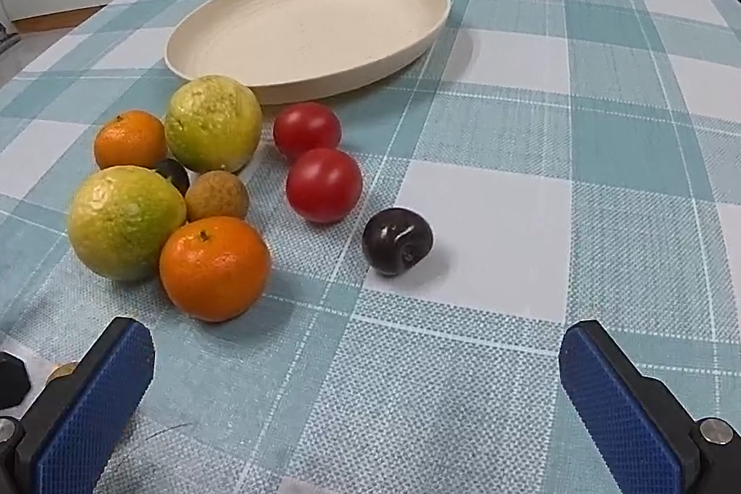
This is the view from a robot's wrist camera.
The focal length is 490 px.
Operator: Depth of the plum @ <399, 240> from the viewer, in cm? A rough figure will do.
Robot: 18 cm
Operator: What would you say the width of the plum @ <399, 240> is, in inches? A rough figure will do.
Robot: 1 in
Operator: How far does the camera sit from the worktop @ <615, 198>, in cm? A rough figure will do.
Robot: 21 cm
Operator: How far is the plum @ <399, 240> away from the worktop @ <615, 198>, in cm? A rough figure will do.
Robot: 11 cm
